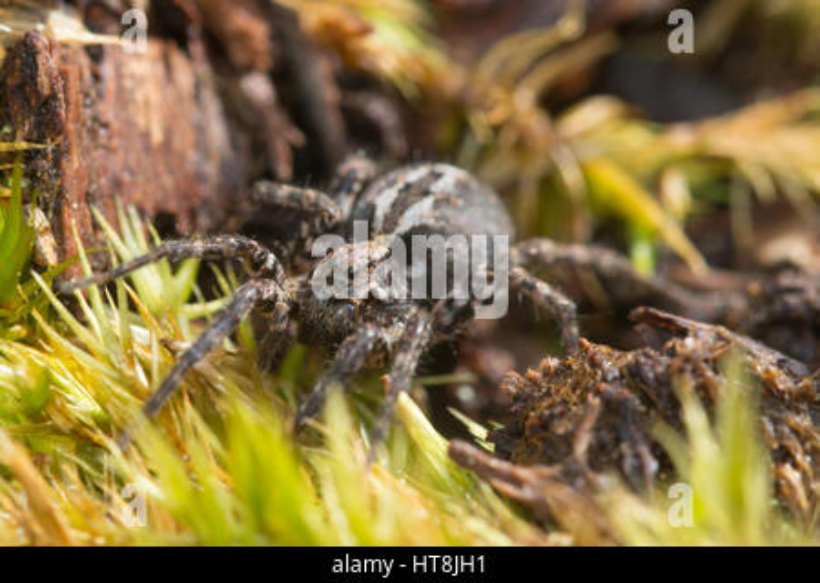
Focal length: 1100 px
Looking through the camera, the wolf spider at column 372, row 316 is about 34 millimeters away.
Relative to the camera, point column 86, row 359 sits at a depth of 29 millimeters.
Of point column 684, row 40 and point column 589, row 485, the lower depth value goes to point column 589, row 485.
The z-distance from the camera to point column 713, row 177 is 43 millimeters.
The real-world distance between point column 86, row 359 and the wolf spider at column 372, row 316 is approximately 9 millimeters.
